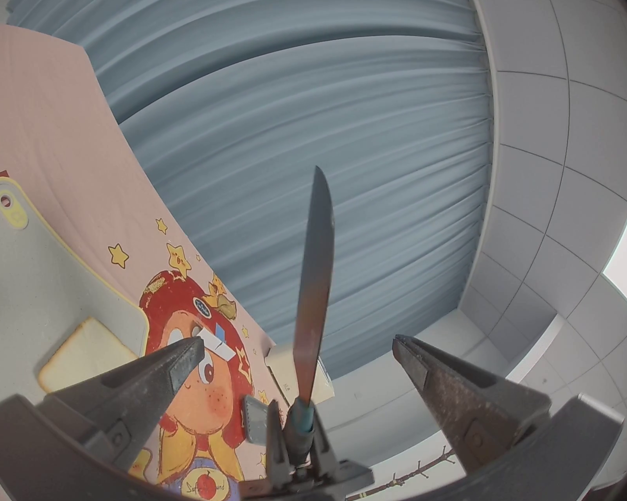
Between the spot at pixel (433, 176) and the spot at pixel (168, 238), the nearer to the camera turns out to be the spot at pixel (168, 238).
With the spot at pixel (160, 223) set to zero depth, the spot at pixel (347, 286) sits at 113 centimeters.
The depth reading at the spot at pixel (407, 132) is 99 centimeters.
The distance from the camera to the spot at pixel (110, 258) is 19 centimeters.
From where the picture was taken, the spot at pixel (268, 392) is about 51 centimeters away.
